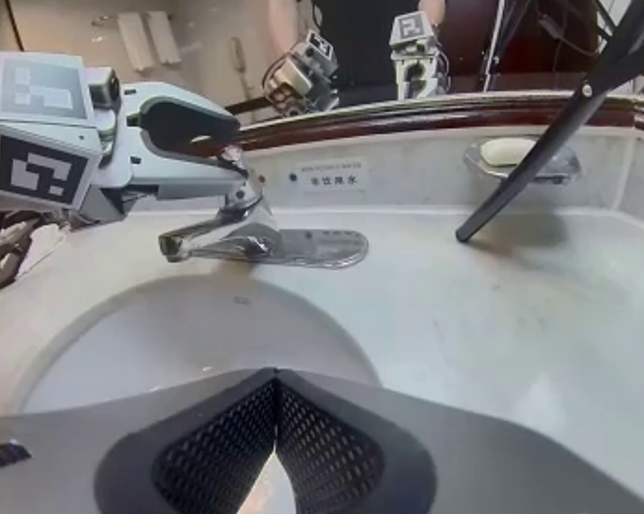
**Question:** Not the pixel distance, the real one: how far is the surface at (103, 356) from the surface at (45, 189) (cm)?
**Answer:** 27.1 centimeters

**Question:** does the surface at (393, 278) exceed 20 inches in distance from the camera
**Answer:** no

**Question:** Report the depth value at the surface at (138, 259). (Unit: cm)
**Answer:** 39.5 centimeters

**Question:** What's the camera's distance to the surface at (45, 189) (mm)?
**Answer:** 120 millimeters

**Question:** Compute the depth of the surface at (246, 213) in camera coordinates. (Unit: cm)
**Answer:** 29.3 centimeters

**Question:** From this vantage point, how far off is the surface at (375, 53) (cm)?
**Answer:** 74.7 centimeters

